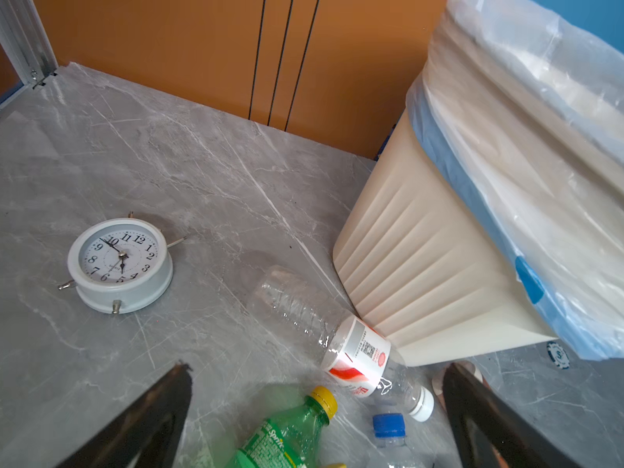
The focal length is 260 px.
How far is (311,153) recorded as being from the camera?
0.510m

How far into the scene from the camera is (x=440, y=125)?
175 millimetres

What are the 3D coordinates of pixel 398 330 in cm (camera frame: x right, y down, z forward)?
(9.6, 10.0, 29.0)

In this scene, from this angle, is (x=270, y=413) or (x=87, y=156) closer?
(x=270, y=413)

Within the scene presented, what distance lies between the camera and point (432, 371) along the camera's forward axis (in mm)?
355

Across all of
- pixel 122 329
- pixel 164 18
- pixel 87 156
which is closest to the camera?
pixel 122 329

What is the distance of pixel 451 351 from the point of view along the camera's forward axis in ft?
0.836

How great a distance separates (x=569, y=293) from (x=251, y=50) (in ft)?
1.589

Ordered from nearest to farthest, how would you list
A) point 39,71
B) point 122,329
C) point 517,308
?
point 517,308 < point 122,329 < point 39,71

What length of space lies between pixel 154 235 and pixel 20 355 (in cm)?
14.3

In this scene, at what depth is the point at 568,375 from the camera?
1.385 feet

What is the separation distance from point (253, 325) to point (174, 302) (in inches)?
3.57

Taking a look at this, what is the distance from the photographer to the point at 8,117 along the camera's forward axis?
356 mm

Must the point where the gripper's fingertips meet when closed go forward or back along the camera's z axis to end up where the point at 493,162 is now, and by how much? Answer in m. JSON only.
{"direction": "forward", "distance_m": 0.060}

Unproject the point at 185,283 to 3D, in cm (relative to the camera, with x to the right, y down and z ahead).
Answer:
(-15.0, 5.5, 31.6)

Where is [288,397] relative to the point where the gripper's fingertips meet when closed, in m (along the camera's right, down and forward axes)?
(-0.027, 0.116, 0.194)

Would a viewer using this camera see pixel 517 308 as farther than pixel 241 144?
No

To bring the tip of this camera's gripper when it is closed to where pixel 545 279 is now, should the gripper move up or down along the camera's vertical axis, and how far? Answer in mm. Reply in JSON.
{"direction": "up", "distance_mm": 25}

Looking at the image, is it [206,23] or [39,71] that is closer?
[206,23]

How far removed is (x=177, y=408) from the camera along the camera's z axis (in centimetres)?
8.4

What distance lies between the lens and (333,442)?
0.280m

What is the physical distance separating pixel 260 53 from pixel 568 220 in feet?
1.494

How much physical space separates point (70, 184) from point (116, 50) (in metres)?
0.246

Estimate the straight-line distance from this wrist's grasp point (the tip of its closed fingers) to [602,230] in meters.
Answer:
0.154

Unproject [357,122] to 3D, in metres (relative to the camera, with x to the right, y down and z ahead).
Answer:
(0.089, -0.205, 0.511)

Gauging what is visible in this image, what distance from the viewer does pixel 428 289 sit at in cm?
23.8

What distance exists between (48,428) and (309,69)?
0.513 meters
